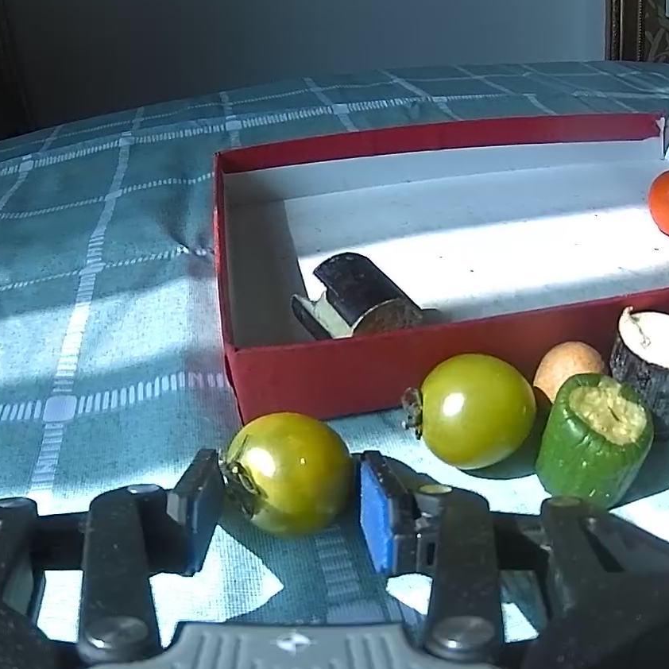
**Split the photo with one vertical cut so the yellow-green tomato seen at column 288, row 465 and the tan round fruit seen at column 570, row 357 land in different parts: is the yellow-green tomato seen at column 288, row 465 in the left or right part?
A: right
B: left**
B

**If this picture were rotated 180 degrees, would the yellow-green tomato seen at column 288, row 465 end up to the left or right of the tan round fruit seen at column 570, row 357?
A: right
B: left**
A

